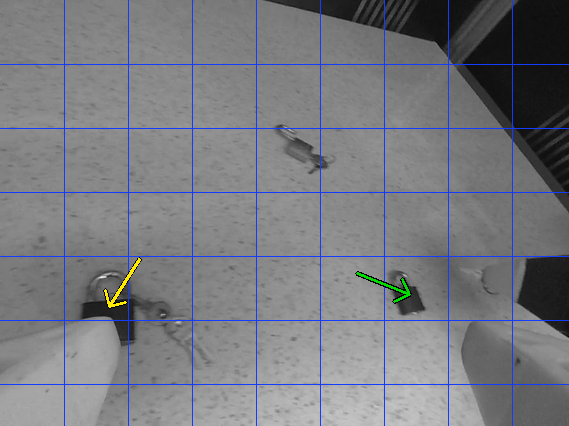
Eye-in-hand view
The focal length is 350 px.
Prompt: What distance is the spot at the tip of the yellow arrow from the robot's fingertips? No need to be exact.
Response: 17 cm.

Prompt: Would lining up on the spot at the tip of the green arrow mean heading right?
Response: yes

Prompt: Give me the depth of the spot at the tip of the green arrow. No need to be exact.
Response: Depth: 33 cm.

